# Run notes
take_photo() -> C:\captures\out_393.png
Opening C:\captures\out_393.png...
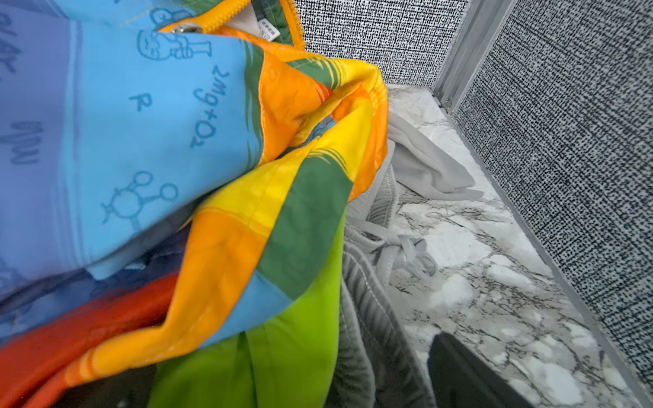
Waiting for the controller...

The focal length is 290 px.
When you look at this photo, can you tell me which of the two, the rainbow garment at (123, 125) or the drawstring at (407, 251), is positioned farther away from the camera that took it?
drawstring
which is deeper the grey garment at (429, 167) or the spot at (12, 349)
grey garment at (429, 167)
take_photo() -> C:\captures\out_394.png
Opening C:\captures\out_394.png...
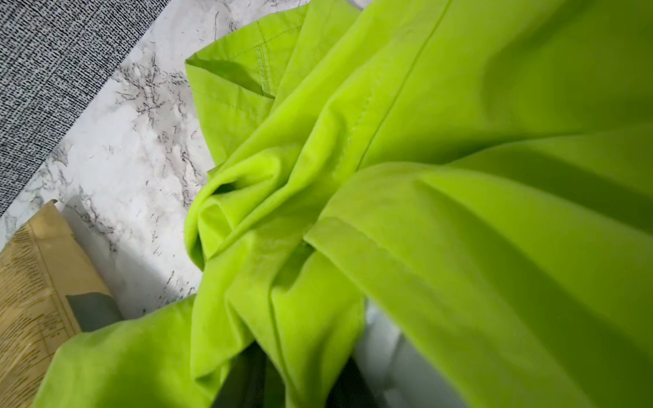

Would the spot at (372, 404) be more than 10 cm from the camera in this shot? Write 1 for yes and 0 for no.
0
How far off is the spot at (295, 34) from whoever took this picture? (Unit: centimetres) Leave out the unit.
24.3
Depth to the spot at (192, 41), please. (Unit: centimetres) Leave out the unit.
28.9
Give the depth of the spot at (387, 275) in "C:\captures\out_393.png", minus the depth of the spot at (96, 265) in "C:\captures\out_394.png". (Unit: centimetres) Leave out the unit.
-6.0
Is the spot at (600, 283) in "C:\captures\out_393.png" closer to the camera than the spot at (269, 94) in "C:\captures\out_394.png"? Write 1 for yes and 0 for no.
0
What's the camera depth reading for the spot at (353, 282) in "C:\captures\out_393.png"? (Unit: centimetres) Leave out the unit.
16.6
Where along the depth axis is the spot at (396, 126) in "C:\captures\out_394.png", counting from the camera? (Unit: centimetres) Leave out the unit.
10.5
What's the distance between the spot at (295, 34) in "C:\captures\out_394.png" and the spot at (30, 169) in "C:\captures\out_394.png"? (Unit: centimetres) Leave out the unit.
40.9
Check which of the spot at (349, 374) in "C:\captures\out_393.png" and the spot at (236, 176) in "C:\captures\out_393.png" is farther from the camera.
spot at (349, 374) in "C:\captures\out_393.png"
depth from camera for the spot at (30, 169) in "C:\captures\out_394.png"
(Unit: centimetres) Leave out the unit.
35.5
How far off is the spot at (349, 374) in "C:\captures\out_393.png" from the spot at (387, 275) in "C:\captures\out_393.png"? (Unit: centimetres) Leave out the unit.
6.2
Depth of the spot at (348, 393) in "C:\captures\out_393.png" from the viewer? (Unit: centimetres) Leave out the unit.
13.8
